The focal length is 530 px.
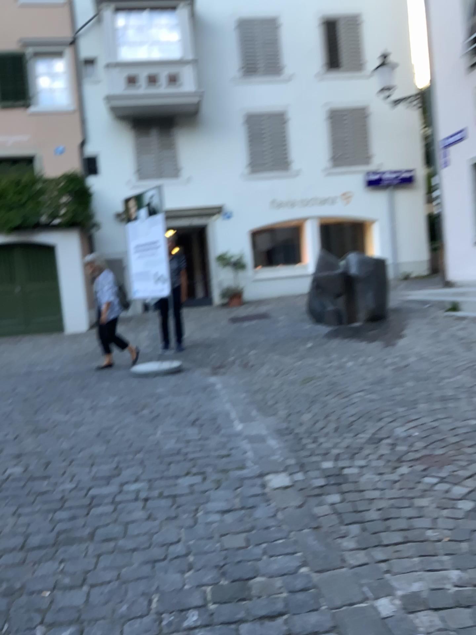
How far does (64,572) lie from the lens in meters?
2.24

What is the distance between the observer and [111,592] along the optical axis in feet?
6.82

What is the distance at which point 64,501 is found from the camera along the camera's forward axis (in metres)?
2.91

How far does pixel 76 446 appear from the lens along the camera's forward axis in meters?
3.74

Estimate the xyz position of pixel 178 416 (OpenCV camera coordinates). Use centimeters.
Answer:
(-47, 85, 427)

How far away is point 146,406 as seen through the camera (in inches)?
181

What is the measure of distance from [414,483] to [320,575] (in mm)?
904

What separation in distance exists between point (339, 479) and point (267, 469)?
17.6 inches

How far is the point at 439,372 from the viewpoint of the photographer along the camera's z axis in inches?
188

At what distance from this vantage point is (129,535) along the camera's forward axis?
2.49 m

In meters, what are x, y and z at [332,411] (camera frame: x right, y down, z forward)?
(0.73, 0.77, 4.07)

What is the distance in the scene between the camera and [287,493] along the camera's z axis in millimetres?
2787

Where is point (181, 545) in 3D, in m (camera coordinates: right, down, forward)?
(-0.25, 1.04, 2.37)

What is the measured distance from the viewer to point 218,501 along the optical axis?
2.78 metres

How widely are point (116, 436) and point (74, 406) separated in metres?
1.02

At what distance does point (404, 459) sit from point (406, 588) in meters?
1.18
